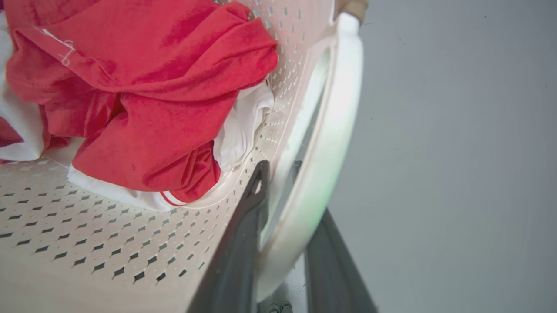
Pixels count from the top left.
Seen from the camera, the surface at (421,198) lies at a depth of 0.447 m.
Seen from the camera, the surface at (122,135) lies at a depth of 0.152 m.
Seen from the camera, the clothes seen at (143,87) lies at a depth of 0.145 m.
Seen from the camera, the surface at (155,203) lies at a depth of 0.182 m.
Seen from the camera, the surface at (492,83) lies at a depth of 0.470 m.
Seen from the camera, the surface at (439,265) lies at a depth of 0.430 m.
